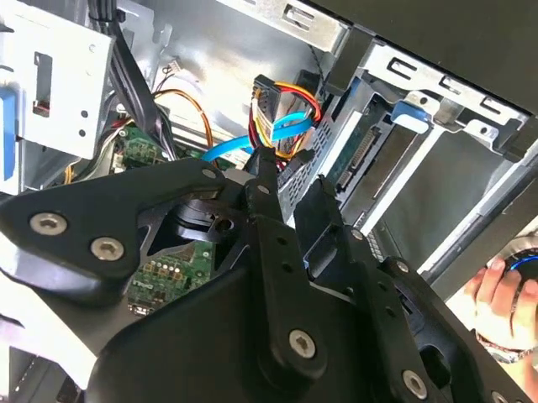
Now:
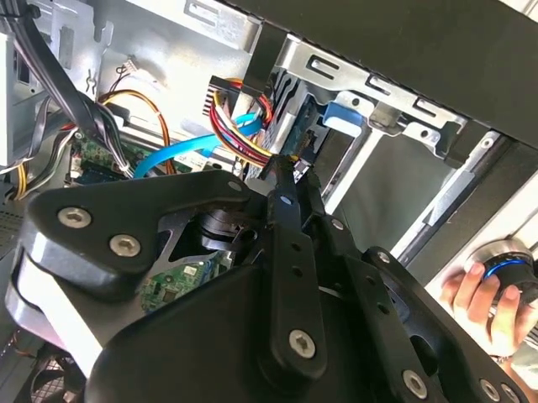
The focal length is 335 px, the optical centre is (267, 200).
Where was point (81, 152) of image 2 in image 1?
[124, 149]
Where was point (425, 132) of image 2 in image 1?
[485, 128]
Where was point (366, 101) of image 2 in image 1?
[434, 100]
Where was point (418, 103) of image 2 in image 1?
[485, 102]
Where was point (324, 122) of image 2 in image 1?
[393, 120]
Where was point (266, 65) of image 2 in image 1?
[351, 67]
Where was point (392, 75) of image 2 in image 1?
[467, 77]
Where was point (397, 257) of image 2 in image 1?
[449, 246]
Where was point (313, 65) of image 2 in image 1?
[393, 66]
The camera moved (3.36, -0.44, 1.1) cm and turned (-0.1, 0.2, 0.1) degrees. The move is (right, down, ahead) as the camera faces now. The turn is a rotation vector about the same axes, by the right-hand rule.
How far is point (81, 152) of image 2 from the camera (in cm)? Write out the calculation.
In image 1: (124, 149)
Lens distortion: small
Corrected for the turn = (124, 149) rotated by (0.1, -0.2, -0.1) degrees = (122, 149)
Shift in x = 122 - 81 = 41 px
Pixels from centre = 122 - 267 = -145 px
Depth = (focal length * move right - pixels from centre * move ahead) / shift = (335 * 3.36 - (-145) * 1.1) / 41 = (1125.6 - (-159.5)) / 41 = 1285.1 / 41 = 31.3 cm
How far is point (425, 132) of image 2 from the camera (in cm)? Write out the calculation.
In image 1: (485, 128)
Lens distortion: small
Corrected for the turn = (485, 128) rotated by (0.1, -0.2, -0.1) degrees = (483, 127)
Shift in x = 483 - 425 = 58 px
Pixels from centre = 483 - 267 = 216 px
Depth = (focal length * move right - pixels from centre * move ahead) / shift = (335 * 3.36 - 216 * 1.1) / 58 = (1125.6 - 237.6) / 58 = 888 / 58 = 15.3 cm
